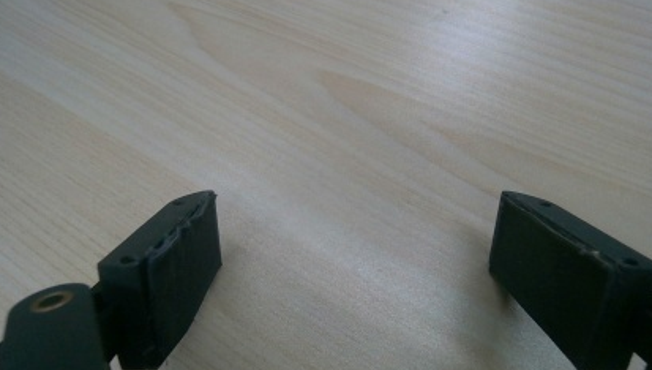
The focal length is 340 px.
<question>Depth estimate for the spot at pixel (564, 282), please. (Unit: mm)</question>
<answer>67 mm</answer>
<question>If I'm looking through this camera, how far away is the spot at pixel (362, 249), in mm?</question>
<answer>109 mm</answer>
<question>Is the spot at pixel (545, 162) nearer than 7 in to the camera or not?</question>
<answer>yes</answer>
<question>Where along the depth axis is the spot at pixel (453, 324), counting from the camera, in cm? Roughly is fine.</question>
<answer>10 cm</answer>
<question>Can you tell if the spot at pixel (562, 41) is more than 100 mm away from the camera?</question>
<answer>yes</answer>
